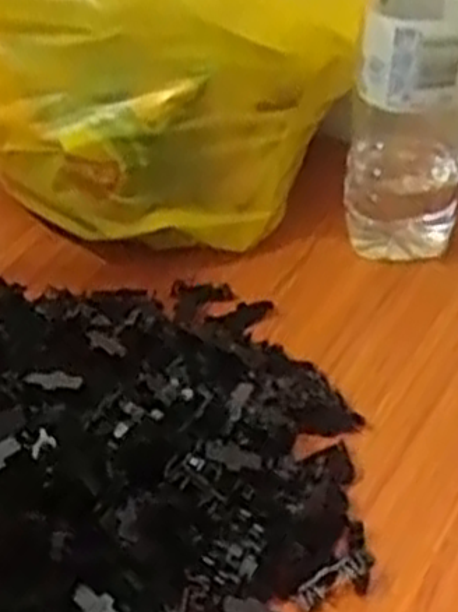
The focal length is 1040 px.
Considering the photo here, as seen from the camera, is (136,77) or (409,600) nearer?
(409,600)

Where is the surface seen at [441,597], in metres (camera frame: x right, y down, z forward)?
(0.091, 0.125, 0.448)

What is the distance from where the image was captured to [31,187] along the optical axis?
0.64m

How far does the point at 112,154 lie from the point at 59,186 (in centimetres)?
4.0

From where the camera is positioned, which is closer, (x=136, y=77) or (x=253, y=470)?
(x=253, y=470)

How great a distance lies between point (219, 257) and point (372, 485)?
20.6 centimetres

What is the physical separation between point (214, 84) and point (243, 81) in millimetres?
17

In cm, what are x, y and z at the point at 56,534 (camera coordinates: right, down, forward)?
(-7.0, 9.3, 41.6)

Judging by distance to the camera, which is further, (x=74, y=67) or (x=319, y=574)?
(x=74, y=67)

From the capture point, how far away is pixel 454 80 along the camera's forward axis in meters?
0.57

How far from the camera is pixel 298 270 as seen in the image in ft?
2.12

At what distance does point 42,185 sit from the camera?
625 millimetres

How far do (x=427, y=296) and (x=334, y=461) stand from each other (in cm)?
15.1

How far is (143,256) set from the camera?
0.64 metres

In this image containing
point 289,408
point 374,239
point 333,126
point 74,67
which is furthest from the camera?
point 333,126

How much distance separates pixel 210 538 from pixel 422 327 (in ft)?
0.74

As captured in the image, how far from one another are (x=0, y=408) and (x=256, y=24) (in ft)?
0.82

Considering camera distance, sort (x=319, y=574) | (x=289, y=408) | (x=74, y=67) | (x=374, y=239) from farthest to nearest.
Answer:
(x=374, y=239), (x=74, y=67), (x=289, y=408), (x=319, y=574)

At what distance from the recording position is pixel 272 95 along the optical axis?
621 millimetres

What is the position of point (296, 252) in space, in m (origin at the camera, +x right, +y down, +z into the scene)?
(0.041, -0.033, 0.651)

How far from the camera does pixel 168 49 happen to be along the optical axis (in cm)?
59.2

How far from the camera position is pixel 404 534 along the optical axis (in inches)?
18.58

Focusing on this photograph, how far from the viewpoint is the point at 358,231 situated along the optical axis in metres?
0.66
